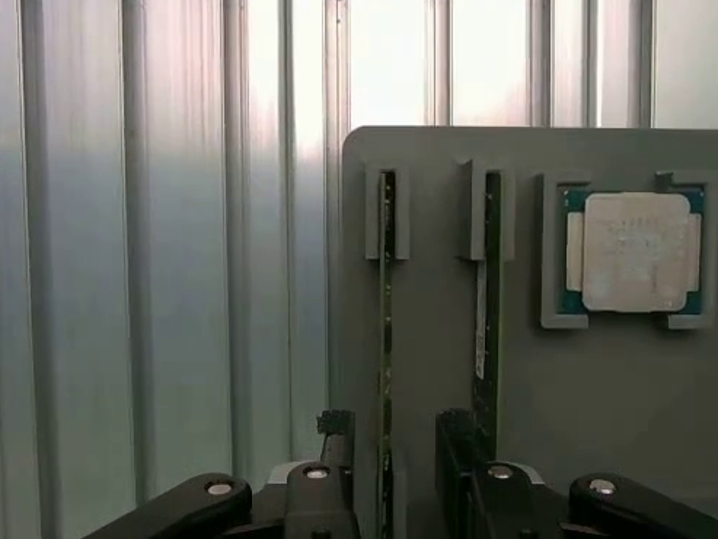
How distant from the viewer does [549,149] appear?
0.707 ft

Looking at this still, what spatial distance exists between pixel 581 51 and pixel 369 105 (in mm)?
87

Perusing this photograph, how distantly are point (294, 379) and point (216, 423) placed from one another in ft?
0.12

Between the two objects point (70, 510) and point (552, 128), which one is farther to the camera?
point (70, 510)

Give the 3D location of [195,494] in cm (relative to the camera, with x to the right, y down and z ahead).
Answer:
(-2.8, 3.8, 9.8)

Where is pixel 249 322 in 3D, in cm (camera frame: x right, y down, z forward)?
(-4.3, 2.1, 23.0)

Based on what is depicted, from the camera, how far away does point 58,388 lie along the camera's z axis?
233 mm

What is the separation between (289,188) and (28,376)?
130 mm

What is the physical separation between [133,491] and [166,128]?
0.15 metres

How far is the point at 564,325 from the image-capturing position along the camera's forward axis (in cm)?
20.9

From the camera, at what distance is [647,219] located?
204 mm

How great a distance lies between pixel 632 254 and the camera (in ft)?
0.67

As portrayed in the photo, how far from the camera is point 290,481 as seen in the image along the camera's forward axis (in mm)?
105

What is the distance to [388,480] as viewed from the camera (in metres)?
0.21

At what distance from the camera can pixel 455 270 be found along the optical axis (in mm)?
218
